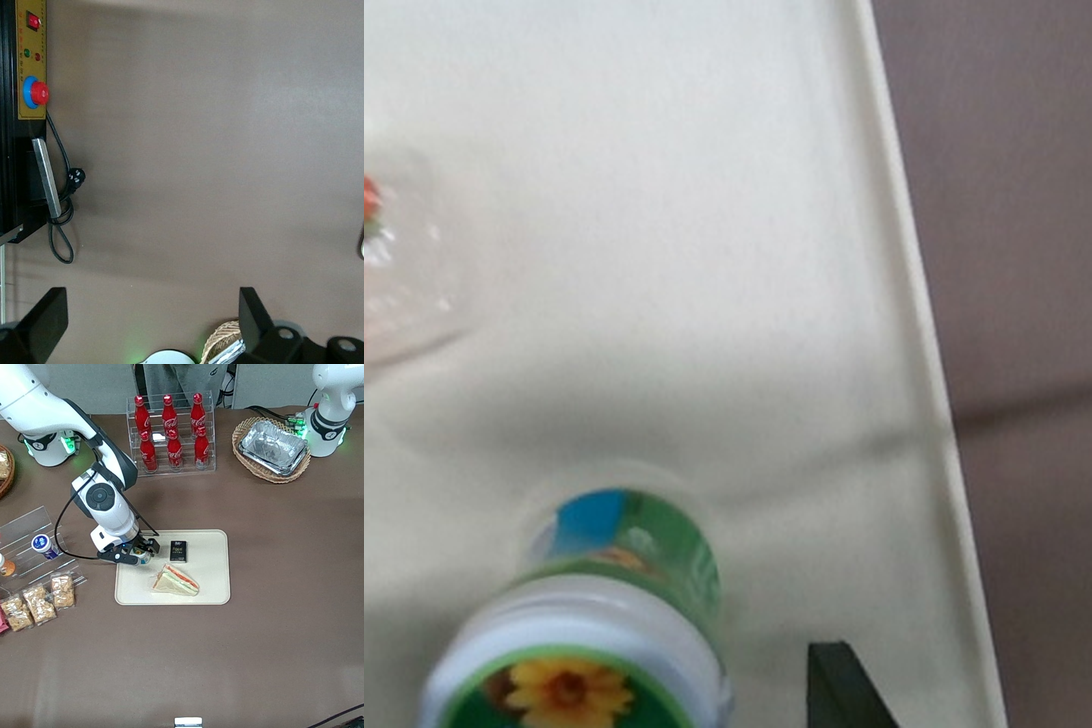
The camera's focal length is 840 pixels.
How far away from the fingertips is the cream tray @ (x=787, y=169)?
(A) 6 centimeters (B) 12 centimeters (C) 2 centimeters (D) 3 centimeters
(B)
